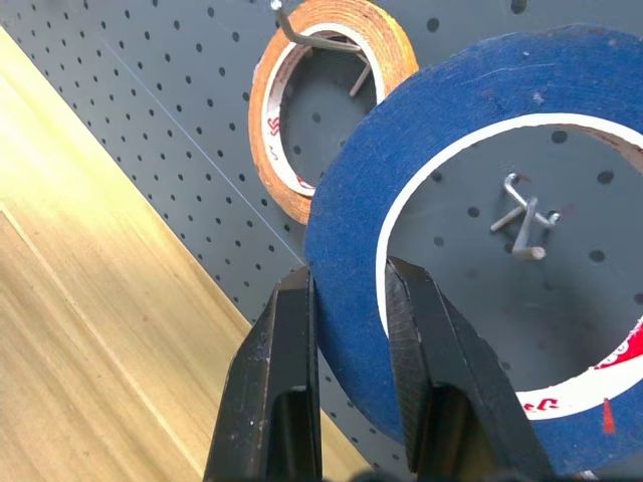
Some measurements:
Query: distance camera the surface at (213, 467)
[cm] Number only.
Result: 5.5
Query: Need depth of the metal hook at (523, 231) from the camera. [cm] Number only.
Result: 17.7
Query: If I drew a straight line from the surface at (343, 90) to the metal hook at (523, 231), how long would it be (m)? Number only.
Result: 0.109
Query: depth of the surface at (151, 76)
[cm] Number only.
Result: 28.4
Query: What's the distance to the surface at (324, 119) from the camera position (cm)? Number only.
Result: 20.9
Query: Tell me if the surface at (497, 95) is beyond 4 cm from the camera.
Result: yes
